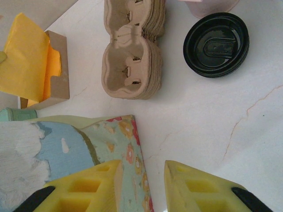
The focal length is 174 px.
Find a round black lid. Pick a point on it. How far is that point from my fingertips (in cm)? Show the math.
Where the fingertips would meet: pixel (143, 168), depth ≈ 9.4 cm
Round black lid: pixel (216, 44), depth ≈ 26.4 cm
Forward = object depth − fingertip depth = 26.4 − 9.4 = 17.0 cm
Right of the fingertips ≈ 11.5 cm
Down from the fingertips ≈ -12.7 cm
Distance = √(forward² + right² + down²) = √(17.0² + 11.5² + (-12.7)²) = 24.1 cm
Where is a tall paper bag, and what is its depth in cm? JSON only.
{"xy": [120, 141], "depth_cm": 30.0}
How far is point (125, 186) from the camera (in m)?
0.278
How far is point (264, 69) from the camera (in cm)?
24.8
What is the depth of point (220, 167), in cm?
27.4
